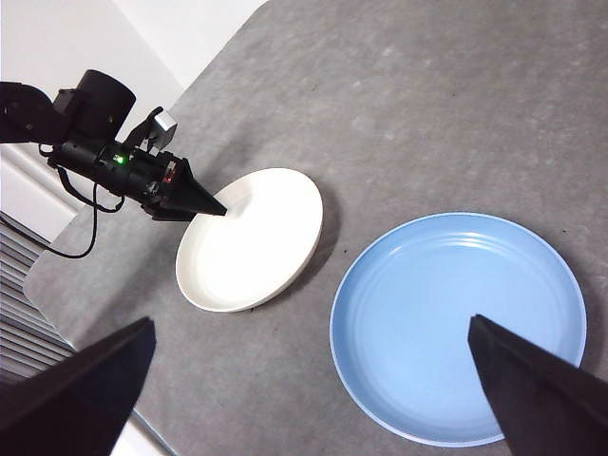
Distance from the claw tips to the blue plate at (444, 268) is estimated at 29 centimeters.
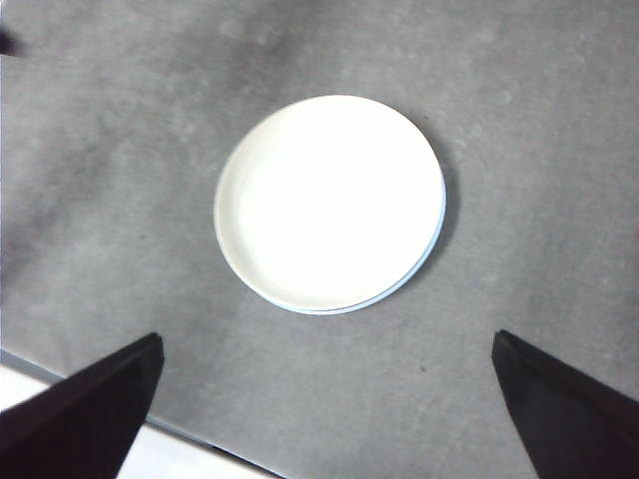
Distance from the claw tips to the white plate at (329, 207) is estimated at 31 centimeters.
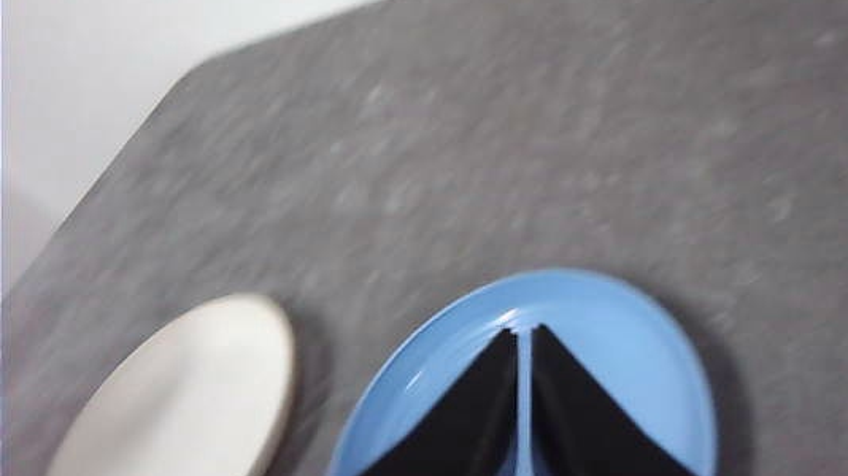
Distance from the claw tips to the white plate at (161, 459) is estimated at 44 centimeters.
